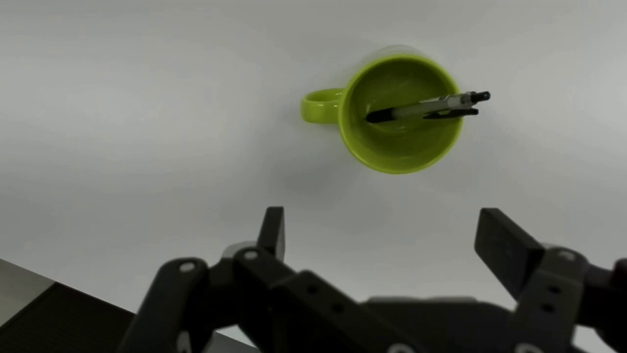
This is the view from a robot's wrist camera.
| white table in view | Yes |
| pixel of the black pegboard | Can't see any black pegboard |
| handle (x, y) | x=320, y=113 |
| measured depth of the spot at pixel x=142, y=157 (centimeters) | 42 |
